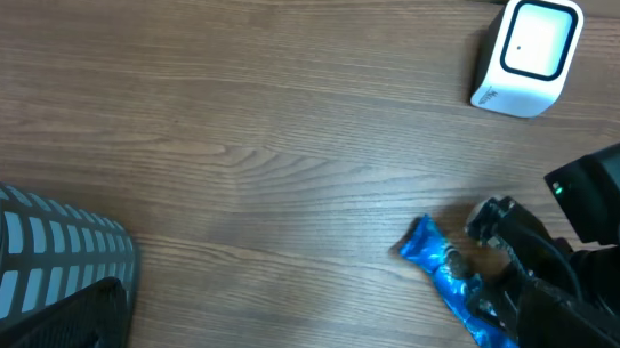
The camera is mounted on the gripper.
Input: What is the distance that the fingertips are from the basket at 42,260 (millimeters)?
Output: 245
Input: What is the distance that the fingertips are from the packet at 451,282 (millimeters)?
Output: 372
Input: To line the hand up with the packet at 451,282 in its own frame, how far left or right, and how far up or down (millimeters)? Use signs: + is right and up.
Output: (153, -229)
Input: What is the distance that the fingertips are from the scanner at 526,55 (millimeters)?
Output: 440
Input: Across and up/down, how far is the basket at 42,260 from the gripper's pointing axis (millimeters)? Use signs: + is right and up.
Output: (-187, -95)
